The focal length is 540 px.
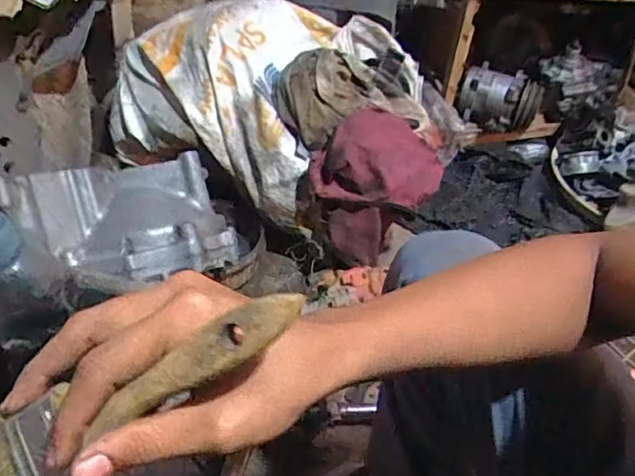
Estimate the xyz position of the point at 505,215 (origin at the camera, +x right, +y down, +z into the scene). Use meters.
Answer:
(0.431, -0.052, 1.215)

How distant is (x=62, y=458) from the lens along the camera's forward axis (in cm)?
23.2

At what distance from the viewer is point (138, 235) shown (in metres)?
0.65

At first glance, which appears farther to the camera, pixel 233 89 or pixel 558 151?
pixel 558 151

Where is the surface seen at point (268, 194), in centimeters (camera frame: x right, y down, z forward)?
(-8.9, -7.9, 98.7)

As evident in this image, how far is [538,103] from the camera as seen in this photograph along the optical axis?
1.27m

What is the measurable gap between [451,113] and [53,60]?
0.84 m

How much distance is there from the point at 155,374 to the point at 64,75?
1034mm

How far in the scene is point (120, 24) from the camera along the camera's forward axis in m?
1.20

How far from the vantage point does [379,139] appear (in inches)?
35.41

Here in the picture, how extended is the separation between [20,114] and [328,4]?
0.67m

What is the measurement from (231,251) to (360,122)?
1.081 feet

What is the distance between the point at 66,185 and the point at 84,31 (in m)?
0.60

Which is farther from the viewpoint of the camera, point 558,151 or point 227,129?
point 558,151

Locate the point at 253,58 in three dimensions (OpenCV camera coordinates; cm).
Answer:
(-11.9, -33.5, 101.1)

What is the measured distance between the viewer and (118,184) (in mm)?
676

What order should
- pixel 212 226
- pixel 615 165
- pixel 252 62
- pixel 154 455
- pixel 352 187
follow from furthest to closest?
1. pixel 615 165
2. pixel 252 62
3. pixel 352 187
4. pixel 212 226
5. pixel 154 455

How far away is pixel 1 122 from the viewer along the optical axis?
1006mm

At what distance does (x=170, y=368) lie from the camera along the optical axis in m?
0.23

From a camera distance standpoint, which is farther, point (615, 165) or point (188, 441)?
point (615, 165)

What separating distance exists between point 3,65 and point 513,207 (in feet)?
3.48

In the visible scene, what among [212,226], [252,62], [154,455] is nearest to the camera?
[154,455]

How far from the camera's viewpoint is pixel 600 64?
4.110 ft
